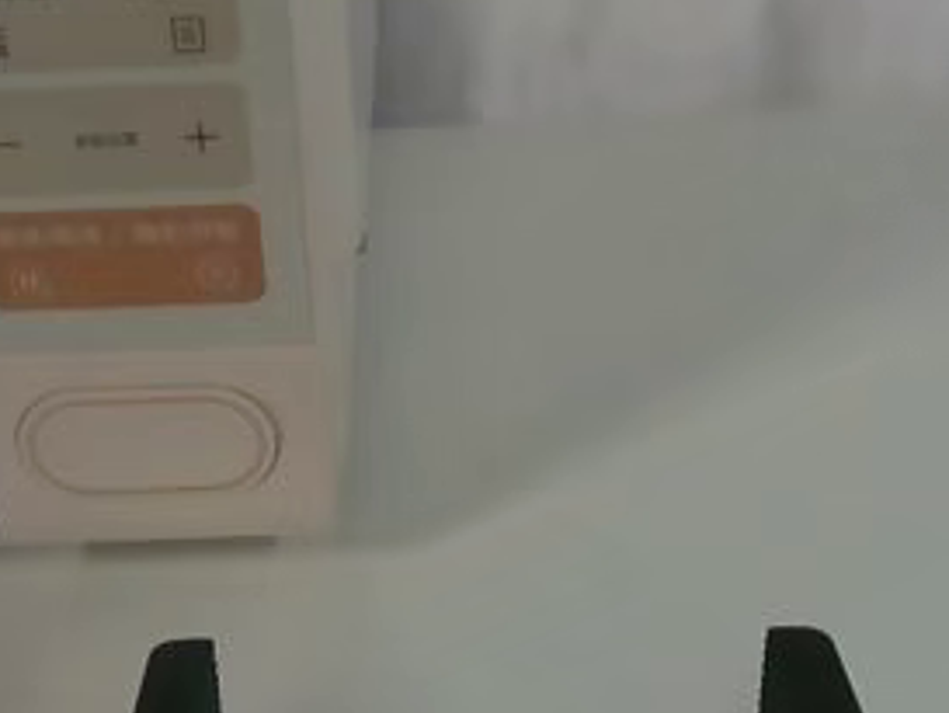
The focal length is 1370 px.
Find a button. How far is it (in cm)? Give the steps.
Location: (161, 436)
Edge pixels: (19, 439), (276, 439)
Apparent size = 276 - 19 = 257 px
Real size ≈ 5.7 cm
Depth = focal length × real size / apparent size = 1370 × 5.7 / 257 = 30.4 cm
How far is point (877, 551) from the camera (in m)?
0.325
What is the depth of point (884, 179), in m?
0.505
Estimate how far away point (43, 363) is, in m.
0.291
